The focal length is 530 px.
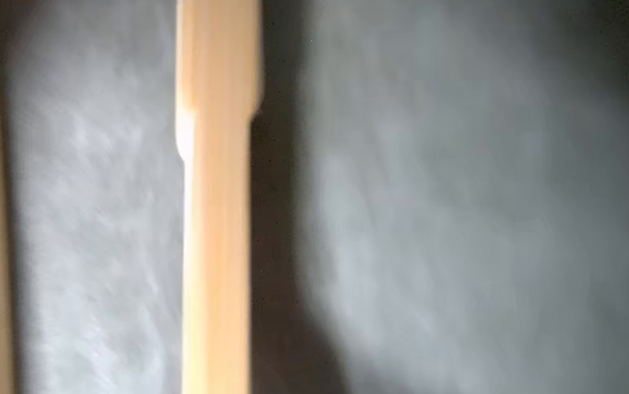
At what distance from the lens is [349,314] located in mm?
103

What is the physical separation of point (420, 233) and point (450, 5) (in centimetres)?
3.9

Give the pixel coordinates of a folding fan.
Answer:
[216, 228]

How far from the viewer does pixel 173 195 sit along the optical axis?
107 mm

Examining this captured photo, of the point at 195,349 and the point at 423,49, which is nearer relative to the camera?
the point at 195,349

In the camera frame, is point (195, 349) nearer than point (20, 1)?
Yes

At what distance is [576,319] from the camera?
10.1 centimetres

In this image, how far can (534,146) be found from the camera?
0.345ft

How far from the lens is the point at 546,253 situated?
103mm

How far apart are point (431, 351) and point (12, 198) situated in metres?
0.092

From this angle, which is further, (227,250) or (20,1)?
(20,1)

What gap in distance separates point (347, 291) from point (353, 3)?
0.051m

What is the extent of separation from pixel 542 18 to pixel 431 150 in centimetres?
2.8

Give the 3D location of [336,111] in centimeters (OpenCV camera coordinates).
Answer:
(0.3, -1.5, 10.7)

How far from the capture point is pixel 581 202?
0.104m

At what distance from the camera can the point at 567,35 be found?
10.8 cm

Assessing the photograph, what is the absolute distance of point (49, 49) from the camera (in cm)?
11.2

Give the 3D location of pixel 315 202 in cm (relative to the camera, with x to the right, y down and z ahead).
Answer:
(-0.1, 0.1, 10.5)
